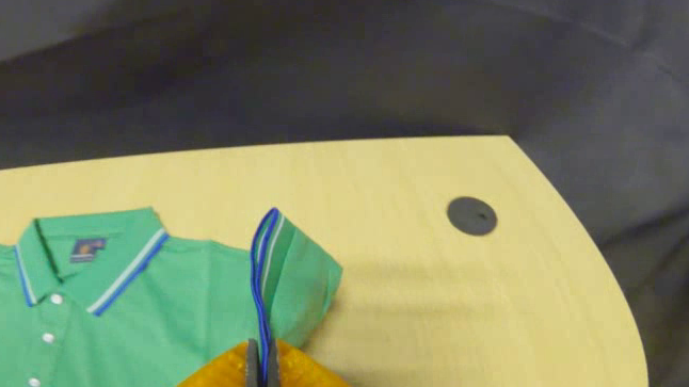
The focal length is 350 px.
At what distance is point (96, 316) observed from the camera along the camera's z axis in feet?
0.644

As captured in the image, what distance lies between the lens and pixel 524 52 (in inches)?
13.79

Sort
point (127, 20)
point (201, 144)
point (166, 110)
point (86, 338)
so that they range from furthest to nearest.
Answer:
point (201, 144) > point (166, 110) > point (127, 20) > point (86, 338)

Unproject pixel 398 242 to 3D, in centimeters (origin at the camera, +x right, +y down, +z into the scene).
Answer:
(4.8, 4.7, 29.2)

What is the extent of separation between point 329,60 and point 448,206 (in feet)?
0.708

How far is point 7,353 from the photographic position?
0.450ft

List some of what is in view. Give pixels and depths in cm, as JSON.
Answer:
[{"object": "green polo shirt", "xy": [60, 344], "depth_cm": 16.4}, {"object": "wooden table", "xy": [486, 334], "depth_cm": 22.7}]

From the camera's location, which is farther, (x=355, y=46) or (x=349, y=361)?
(x=355, y=46)

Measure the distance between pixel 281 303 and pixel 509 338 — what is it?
0.191 meters

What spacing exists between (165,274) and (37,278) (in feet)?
0.430

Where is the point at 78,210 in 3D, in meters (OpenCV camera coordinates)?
(-0.279, 0.021, 0.282)

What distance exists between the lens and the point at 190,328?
0.205 m

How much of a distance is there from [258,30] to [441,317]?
0.347m

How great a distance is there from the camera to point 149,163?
0.353 metres

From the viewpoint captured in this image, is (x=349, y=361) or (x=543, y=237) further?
(x=543, y=237)

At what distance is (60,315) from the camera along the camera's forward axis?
0.186 metres

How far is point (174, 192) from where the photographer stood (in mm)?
317

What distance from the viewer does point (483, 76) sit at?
0.380m
